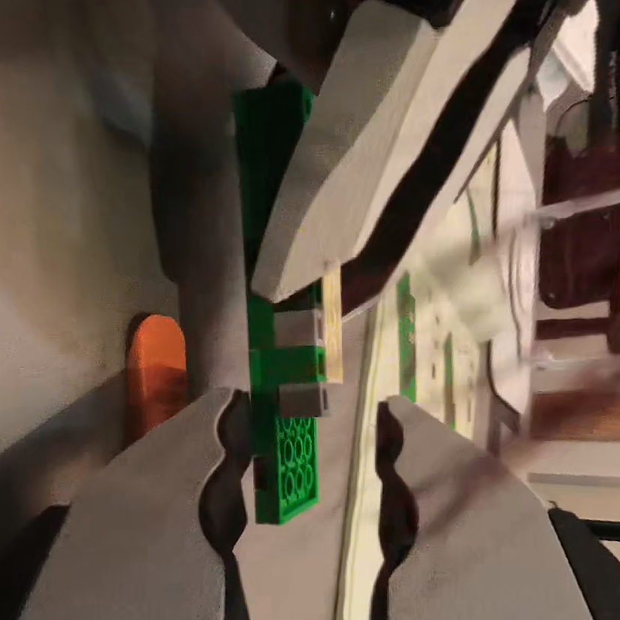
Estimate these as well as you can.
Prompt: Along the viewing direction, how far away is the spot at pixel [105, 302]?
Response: 13.9 cm from the camera.

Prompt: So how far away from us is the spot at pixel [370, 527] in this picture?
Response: 24.9 cm, roughly.

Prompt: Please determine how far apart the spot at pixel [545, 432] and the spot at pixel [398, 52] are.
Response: It's about 260.2 cm.

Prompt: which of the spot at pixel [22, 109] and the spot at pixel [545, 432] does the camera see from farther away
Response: The spot at pixel [545, 432].

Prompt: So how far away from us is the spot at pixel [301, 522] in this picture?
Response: Looks like 20.4 cm.

